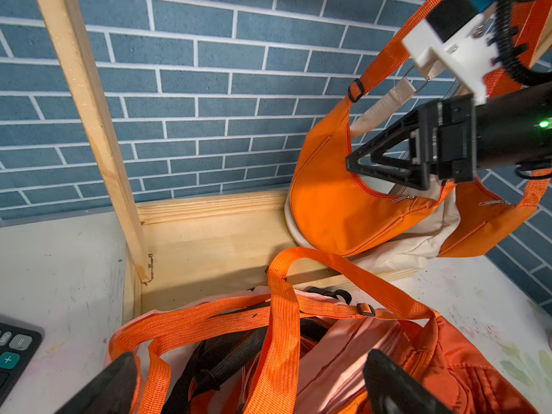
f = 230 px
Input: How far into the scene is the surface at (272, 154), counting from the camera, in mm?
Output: 584 millimetres.
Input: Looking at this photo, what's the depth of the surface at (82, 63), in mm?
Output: 173 millimetres.
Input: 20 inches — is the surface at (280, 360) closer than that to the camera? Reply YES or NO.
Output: YES.
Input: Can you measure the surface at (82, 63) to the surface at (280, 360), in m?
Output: 0.292 metres.
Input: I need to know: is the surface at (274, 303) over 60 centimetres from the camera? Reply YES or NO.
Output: NO.
